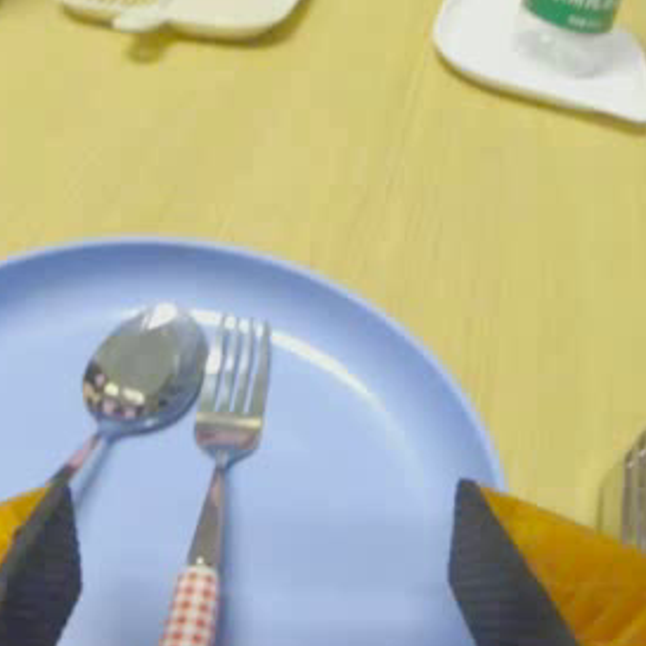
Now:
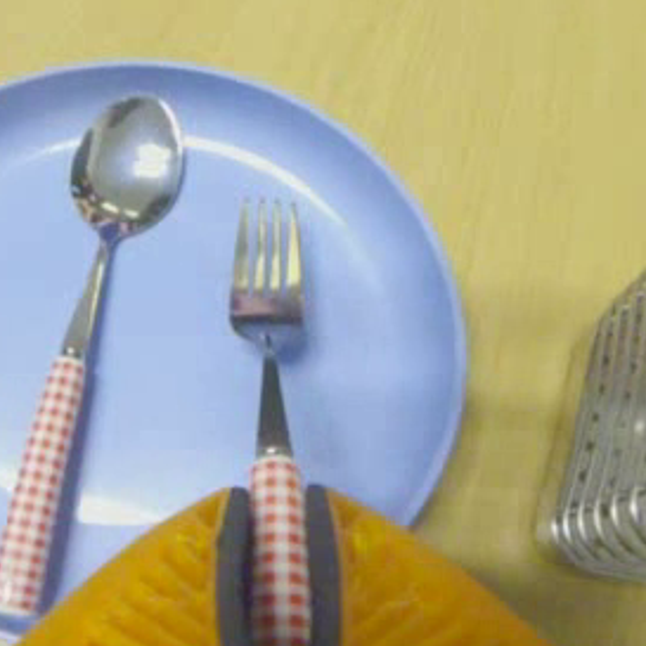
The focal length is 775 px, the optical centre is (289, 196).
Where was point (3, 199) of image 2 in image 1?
[1, 374]
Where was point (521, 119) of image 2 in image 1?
[518, 283]
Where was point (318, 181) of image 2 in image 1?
[333, 351]
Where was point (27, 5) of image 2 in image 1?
[20, 179]
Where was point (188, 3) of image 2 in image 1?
[182, 181]
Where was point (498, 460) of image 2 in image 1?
hidden
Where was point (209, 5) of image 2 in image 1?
[204, 183]
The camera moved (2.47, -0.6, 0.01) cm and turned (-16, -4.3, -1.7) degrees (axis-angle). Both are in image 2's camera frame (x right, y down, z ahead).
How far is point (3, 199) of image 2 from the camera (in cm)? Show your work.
In image 1: (1, 374)
Lens distortion: too large to triangulate
Depth by eye ≈ 26.6 cm
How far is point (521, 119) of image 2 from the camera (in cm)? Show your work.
In image 1: (518, 283)
Lens distortion: too large to triangulate
Depth by eye ≈ 30.9 cm
